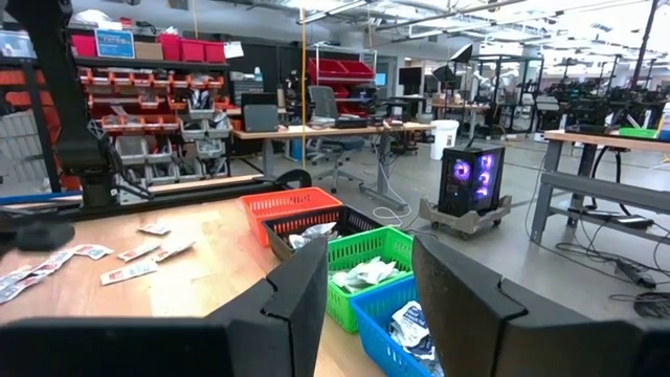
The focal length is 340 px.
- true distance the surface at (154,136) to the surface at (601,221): 2.87 meters.
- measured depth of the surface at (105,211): 0.64 meters.
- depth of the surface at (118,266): 0.47 meters.
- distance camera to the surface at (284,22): 4.60 meters.
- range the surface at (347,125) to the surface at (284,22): 2.81 meters.
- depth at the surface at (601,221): 2.17 meters.
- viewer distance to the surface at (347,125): 2.58 meters.
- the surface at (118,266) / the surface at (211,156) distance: 1.76 meters.
